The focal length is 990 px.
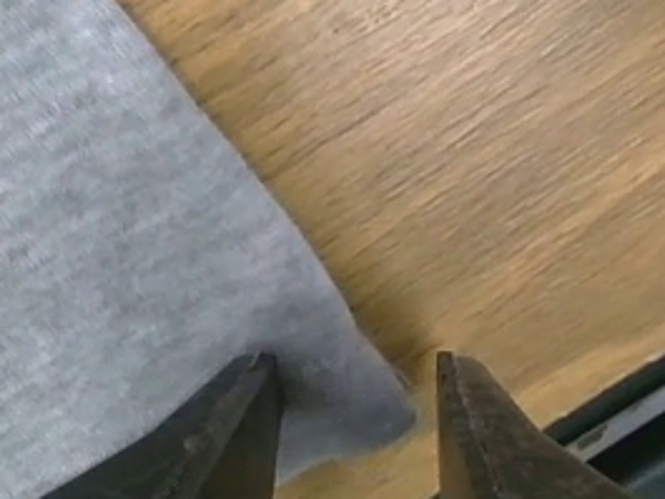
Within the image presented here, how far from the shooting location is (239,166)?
0.139m

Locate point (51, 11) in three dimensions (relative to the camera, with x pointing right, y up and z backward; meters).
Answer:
(-0.035, 0.030, -0.127)

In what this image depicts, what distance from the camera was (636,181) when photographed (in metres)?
0.154

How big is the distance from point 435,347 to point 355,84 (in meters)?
0.045

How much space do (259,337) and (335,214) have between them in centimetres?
2.2

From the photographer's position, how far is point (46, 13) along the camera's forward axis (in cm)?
12.7

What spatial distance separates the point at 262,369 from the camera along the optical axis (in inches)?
5.30

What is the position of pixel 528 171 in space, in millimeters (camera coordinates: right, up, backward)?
(30, 12, -149)

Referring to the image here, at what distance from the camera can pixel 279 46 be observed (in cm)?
13.5

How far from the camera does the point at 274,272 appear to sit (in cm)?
14.7

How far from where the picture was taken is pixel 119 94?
0.132 metres

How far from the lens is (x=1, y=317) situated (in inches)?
5.54

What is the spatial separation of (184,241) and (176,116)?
18mm

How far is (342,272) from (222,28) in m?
0.040

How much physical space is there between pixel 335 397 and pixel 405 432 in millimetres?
15

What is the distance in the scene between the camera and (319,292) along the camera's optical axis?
14.9 cm

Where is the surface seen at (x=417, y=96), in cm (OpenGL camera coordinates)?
(1.2, 2.2, -14.1)
